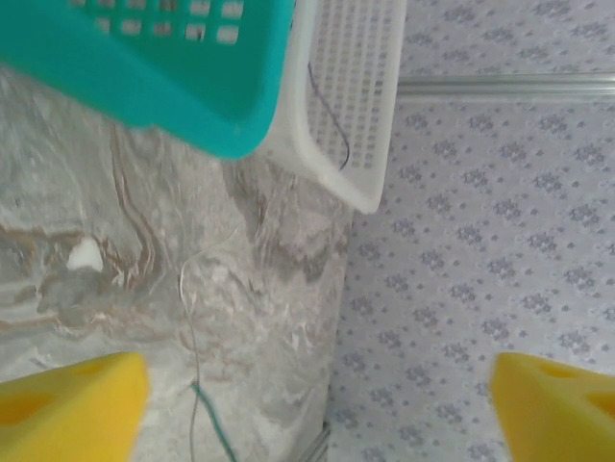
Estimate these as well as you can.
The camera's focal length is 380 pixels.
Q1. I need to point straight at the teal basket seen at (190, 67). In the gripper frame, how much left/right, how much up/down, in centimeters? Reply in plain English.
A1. The sideways and vertical offset from the gripper's axis to the teal basket seen at (190, 67) is 5 cm to the left and 7 cm up.

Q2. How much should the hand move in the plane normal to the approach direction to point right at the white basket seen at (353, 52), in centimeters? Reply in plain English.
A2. The sideways and vertical offset from the gripper's axis to the white basket seen at (353, 52) is 4 cm to the right and 7 cm up.

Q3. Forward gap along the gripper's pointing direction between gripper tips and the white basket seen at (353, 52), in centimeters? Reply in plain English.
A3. For the fingertips to be even with the white basket seen at (353, 52), the arm must advance 40 cm.

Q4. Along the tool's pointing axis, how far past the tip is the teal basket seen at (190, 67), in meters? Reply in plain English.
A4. Only counting the approach direction, the teal basket seen at (190, 67) is forward of the fingertip plane by 0.09 m.

